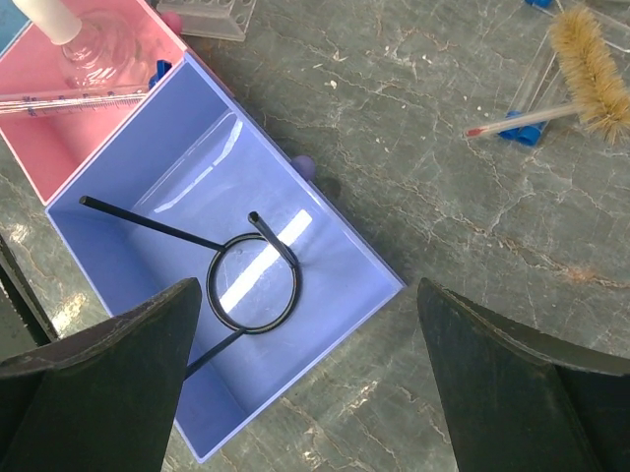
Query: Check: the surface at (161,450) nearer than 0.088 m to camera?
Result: no
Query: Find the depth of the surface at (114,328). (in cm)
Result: 9.6 cm
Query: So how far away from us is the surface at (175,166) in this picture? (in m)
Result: 0.350 m
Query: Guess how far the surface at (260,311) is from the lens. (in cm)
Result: 30.9 cm
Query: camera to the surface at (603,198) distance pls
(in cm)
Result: 25.4 cm
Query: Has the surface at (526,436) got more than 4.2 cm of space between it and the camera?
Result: yes
